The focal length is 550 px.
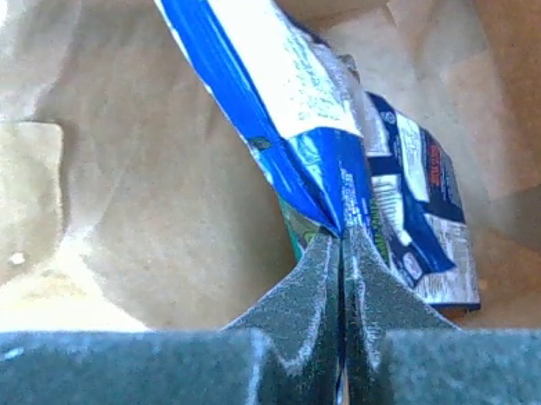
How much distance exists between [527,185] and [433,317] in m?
0.345

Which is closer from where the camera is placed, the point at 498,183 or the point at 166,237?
the point at 166,237

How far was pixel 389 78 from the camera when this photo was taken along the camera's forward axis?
0.422 m

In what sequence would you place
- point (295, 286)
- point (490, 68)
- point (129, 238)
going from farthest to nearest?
point (490, 68), point (129, 238), point (295, 286)

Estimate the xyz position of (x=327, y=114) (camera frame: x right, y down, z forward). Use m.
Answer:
(0.016, -0.025, 0.151)

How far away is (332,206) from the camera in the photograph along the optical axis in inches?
5.43

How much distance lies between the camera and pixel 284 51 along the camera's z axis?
0.149 meters

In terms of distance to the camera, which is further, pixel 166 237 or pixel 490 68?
pixel 490 68

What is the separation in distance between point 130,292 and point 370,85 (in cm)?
25.3

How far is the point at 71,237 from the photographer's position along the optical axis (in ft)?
0.838

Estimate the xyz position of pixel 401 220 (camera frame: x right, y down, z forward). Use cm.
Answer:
(6.4, 0.9, 25.9)

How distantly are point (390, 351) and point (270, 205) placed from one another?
1.054 feet

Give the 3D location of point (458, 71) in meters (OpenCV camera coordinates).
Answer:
(0.144, -0.101, 0.398)

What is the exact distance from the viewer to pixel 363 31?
0.424 metres

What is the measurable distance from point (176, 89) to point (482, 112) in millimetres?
230

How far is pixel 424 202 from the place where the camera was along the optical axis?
29.4cm

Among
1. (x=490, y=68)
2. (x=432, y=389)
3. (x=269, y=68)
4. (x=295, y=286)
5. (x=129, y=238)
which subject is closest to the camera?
(x=432, y=389)

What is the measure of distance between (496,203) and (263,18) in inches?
12.03

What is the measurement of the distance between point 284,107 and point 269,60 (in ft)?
0.046

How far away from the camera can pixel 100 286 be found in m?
0.262

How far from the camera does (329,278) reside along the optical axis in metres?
0.105

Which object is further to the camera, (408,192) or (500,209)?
(500,209)

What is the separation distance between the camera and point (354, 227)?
0.138m
